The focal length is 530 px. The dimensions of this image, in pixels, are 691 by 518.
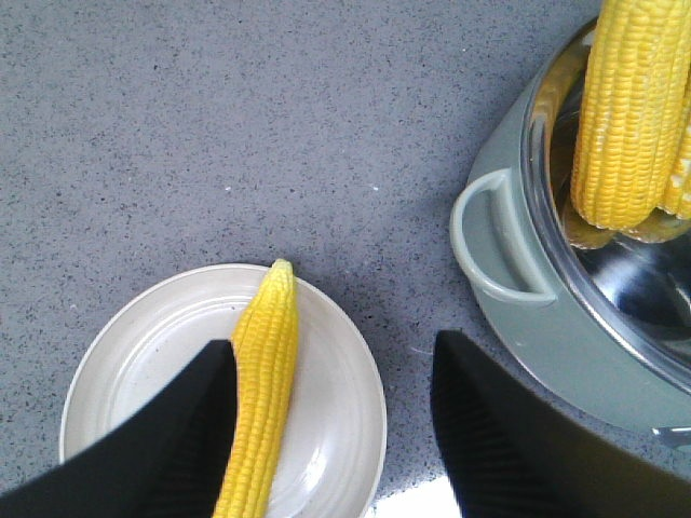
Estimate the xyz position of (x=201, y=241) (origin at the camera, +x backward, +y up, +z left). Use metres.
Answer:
(-0.398, -0.003, 0.098)

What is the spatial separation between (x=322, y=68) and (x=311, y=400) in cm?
26.9

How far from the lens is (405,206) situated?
40.9cm

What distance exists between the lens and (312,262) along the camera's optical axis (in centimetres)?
39.3

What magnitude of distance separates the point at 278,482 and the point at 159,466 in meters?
0.301

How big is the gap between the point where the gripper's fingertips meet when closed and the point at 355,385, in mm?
240

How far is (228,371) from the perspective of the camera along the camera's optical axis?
0.352 ft

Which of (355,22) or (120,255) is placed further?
(355,22)

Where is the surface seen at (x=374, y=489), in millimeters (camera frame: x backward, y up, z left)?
(-320, -150, -25)

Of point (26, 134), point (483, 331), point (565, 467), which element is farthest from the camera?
point (26, 134)

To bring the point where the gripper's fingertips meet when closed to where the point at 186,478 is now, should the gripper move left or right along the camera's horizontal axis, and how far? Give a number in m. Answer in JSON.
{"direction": "left", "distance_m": 0.022}

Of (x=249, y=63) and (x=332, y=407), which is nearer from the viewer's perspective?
(x=332, y=407)

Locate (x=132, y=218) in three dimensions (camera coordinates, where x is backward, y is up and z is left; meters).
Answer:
(-0.403, 0.014, 0.151)

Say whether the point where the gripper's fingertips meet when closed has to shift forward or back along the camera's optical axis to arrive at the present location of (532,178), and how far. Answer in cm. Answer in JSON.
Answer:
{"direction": "forward", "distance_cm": 14.6}

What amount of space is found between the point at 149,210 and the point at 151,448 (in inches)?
13.95

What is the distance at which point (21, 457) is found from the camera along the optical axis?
34.8 centimetres

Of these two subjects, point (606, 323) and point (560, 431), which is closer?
point (560, 431)

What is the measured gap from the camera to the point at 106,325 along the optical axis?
34.8cm

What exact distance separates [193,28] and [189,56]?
29mm

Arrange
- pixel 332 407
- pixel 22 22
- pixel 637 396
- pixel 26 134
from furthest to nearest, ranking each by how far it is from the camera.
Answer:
pixel 22 22 → pixel 26 134 → pixel 332 407 → pixel 637 396

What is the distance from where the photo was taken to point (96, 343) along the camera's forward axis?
0.344 metres

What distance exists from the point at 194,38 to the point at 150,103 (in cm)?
7.2

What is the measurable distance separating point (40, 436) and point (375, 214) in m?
0.274

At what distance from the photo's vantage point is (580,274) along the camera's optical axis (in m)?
0.252

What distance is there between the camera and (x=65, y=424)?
327mm

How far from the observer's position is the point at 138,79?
17.50 inches

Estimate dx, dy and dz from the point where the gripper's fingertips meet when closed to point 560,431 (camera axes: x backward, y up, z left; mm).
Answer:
(42, 2, -33)
